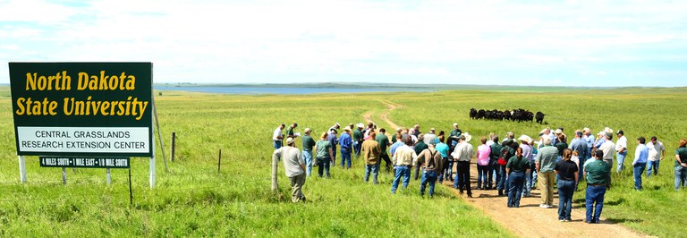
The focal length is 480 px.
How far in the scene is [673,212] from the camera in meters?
11.4

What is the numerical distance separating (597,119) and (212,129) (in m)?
32.3

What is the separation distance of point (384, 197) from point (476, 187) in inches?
156

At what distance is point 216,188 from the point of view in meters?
11.6

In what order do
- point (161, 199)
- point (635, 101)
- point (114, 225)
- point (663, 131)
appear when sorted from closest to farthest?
point (114, 225) → point (161, 199) → point (663, 131) → point (635, 101)

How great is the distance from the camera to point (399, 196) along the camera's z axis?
1213 centimetres

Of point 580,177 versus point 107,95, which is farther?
point 580,177

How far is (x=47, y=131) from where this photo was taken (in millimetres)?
12617

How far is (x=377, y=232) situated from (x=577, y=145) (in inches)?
336

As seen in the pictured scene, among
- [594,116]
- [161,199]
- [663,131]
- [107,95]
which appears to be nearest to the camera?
[161,199]

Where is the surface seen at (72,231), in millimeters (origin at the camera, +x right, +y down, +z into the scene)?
(-4726, 1954, 8438)

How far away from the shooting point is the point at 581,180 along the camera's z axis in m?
14.9

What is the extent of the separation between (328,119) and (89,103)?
2859 cm

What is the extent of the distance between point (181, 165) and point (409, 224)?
32.9 ft

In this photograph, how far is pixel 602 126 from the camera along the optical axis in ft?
116

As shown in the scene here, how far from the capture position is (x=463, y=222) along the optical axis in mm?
9789

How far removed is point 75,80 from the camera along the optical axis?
1245 cm

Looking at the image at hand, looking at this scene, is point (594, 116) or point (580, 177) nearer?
point (580, 177)

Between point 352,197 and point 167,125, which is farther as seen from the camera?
point 167,125

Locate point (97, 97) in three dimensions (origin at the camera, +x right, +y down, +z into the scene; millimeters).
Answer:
(-6396, -569, 12578)

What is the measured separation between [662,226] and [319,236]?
7.25 meters

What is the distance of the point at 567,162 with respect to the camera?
10.3 meters

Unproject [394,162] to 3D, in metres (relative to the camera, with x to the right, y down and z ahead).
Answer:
(1.35, 1.16, 12.91)
